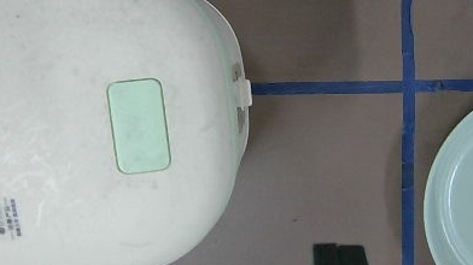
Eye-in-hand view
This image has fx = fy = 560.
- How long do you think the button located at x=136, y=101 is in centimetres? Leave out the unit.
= 4.4
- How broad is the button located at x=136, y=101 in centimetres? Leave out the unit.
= 2.5
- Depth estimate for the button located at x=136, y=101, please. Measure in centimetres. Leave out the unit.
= 26.7
